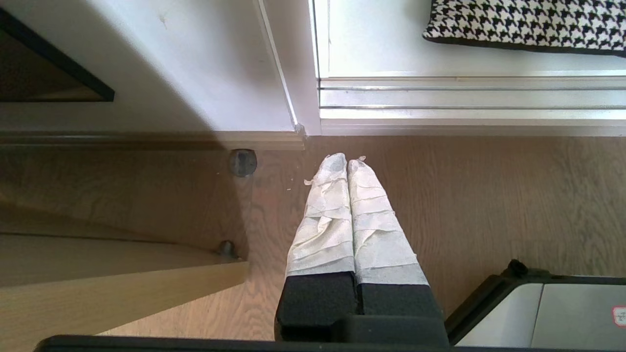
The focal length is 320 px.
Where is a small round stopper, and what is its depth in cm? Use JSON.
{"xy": [243, 163], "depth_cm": 68.2}
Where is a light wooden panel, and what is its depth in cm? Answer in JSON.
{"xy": [98, 288], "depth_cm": 22.3}
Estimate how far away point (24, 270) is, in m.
0.20
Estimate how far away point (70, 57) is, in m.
0.39
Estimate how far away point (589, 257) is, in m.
0.62
